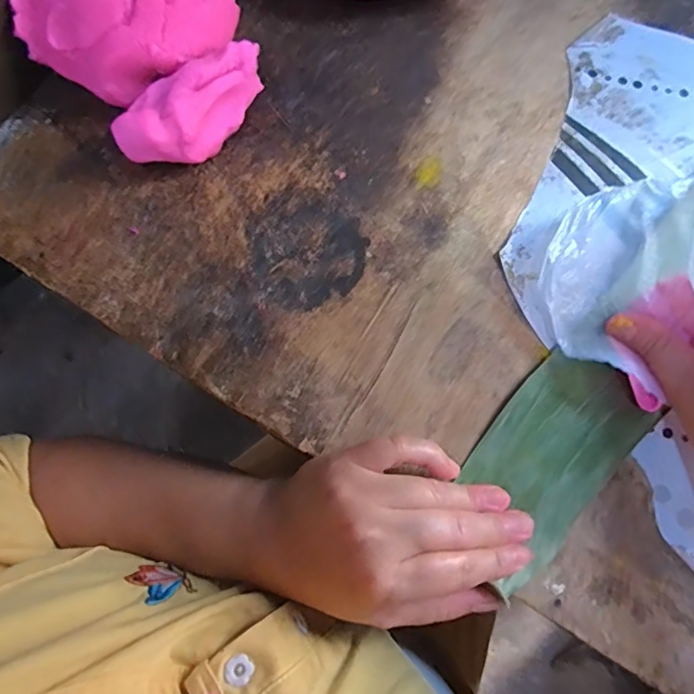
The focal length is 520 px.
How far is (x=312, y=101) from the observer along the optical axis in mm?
321

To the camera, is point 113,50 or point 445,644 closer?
point 113,50

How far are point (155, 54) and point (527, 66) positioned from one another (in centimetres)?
22.3

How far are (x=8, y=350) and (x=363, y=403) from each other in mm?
1026

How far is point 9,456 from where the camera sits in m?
0.312

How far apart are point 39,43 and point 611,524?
15.44 inches

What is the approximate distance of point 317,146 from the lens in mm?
313

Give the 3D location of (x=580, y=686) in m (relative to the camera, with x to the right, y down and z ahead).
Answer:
(0.385, 0.558, 0.858)

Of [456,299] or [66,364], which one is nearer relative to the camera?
[456,299]

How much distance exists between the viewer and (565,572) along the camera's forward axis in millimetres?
257

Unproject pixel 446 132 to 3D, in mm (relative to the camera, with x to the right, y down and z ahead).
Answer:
(61, -131, 318)

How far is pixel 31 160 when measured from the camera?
0.303m

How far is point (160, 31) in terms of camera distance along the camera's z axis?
0.904ft

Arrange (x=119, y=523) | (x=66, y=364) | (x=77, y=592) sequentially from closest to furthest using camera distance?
(x=77, y=592)
(x=119, y=523)
(x=66, y=364)

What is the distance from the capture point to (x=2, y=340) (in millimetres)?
1037

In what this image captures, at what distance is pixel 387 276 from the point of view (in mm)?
294

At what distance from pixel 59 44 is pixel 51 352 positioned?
0.884m

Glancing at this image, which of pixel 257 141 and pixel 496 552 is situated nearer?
pixel 496 552

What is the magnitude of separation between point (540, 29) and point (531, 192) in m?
0.116

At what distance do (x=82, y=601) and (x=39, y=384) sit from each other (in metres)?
0.929

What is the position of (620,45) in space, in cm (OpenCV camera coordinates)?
(17.4, -19.1, 33.1)

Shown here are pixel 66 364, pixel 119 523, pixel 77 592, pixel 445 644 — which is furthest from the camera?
pixel 66 364

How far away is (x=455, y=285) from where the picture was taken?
29.4cm
